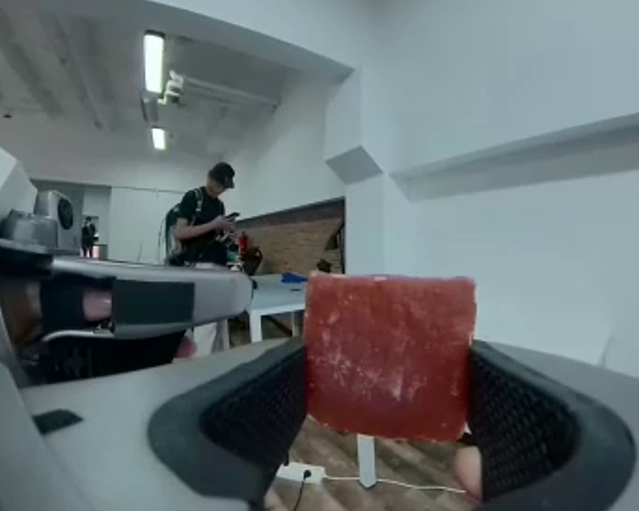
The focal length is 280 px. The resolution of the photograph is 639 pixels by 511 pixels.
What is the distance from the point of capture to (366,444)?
1206 millimetres

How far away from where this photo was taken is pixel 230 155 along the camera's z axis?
5570 millimetres

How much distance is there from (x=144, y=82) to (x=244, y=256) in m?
2.54

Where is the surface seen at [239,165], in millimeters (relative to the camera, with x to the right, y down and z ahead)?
(-1439, -1517, 4826)

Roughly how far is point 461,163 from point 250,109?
3.34 meters

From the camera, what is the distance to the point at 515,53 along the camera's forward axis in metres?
0.72

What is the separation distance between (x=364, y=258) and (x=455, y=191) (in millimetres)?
650

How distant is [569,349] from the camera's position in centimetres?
80.0

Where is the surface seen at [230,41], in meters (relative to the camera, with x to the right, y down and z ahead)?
(-0.550, -1.106, 1.280)

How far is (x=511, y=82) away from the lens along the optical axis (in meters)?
0.76

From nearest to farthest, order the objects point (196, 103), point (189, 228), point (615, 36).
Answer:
point (615, 36) → point (189, 228) → point (196, 103)

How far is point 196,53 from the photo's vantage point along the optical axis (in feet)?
8.81

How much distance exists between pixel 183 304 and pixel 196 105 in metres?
4.72

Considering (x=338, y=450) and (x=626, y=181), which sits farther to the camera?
(x=338, y=450)

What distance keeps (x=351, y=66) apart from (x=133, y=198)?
18.447 feet

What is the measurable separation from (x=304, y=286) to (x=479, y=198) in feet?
4.66

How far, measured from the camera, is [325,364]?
99 millimetres

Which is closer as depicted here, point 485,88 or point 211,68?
point 485,88

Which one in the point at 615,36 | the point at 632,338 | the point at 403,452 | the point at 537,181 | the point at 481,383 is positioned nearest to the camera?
the point at 481,383

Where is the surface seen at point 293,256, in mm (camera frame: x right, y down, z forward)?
(-279, 13, 3097)

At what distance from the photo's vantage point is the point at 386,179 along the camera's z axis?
144.5 centimetres

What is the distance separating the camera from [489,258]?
43.17 inches

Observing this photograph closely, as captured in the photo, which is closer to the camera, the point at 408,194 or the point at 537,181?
the point at 537,181
